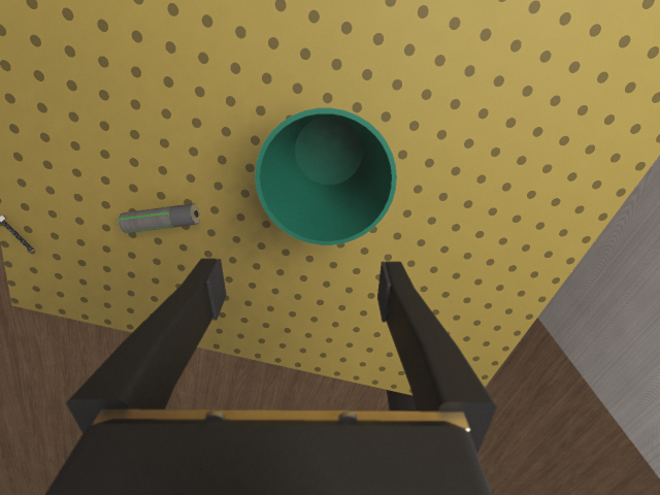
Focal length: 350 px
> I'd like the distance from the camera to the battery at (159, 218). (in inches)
12 inches.
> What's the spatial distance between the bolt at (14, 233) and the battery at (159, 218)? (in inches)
6 inches.
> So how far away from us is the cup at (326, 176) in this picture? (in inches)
11 inches.
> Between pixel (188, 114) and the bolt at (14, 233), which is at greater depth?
The bolt at (14, 233).
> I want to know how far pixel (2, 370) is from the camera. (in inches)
56 inches.
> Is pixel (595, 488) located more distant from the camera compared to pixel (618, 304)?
Yes.
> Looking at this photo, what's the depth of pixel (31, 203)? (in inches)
12 inches.
